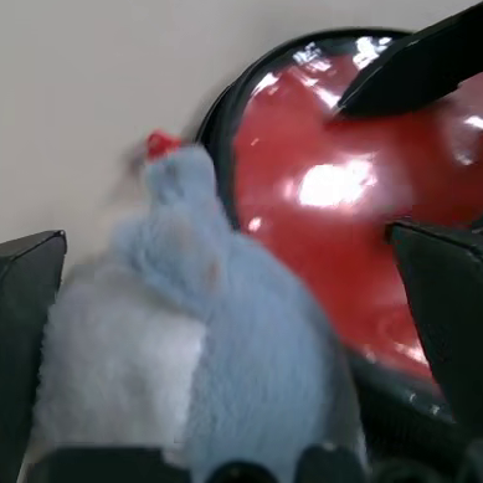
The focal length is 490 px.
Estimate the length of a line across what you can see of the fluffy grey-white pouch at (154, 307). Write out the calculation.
Actual size ≈ 5.0 cm
Endpoints: (56, 297), (330, 327)
Size in the image = √((330 − 56)² + (327 − 297)²) = 276 px
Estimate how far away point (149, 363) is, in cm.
7.2
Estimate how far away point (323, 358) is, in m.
0.08
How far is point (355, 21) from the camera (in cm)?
21.4
